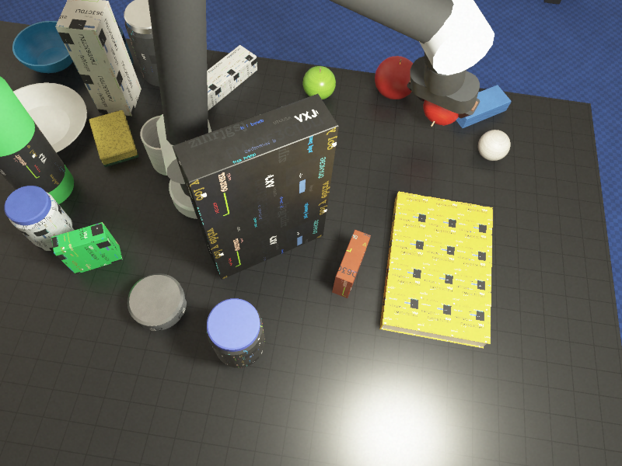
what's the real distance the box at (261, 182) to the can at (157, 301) 27.9 cm
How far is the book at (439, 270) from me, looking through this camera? 82.0 cm
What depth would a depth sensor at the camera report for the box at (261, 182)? 63.0 cm
